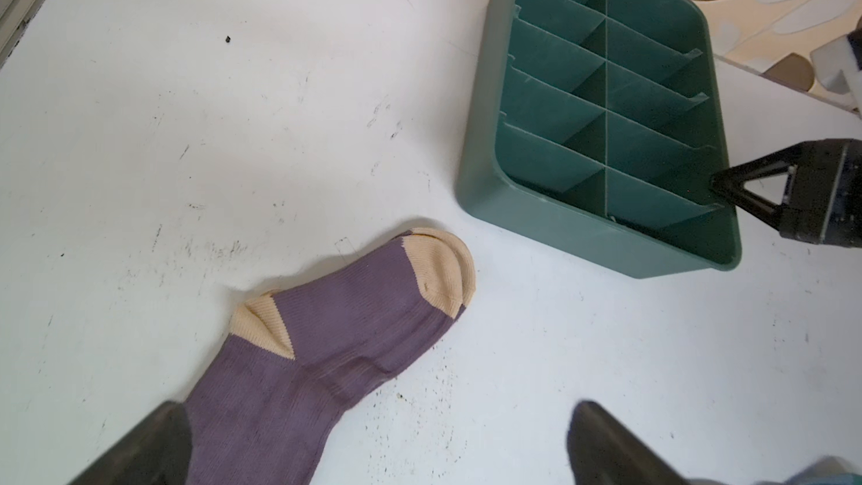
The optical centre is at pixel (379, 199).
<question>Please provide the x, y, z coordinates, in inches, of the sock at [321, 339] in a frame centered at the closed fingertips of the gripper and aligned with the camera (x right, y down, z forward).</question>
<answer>-1.7, 1.6, 7.3</answer>
